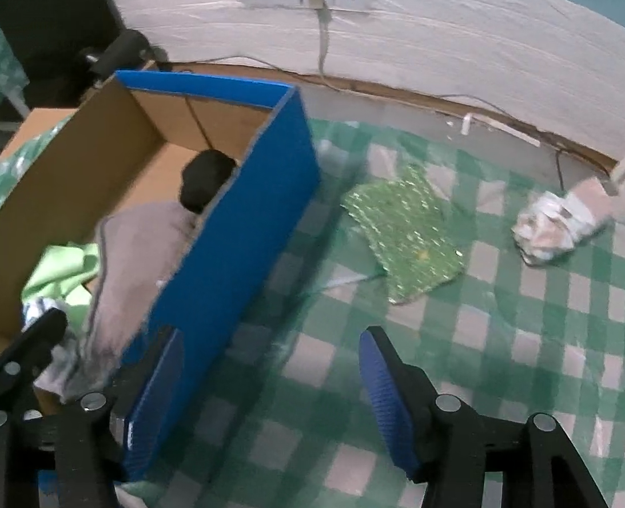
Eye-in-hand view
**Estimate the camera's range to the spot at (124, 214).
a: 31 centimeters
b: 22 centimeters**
a

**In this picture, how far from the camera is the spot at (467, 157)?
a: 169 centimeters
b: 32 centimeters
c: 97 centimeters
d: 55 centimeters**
b

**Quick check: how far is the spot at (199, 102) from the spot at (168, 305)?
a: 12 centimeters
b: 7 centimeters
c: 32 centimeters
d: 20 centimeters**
d

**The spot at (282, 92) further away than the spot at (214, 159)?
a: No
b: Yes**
a

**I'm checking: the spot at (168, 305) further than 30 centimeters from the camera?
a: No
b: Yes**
a

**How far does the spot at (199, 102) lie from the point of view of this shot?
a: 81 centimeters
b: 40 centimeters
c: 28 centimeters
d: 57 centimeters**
c

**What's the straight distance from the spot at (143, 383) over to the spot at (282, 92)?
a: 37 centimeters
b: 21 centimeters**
b

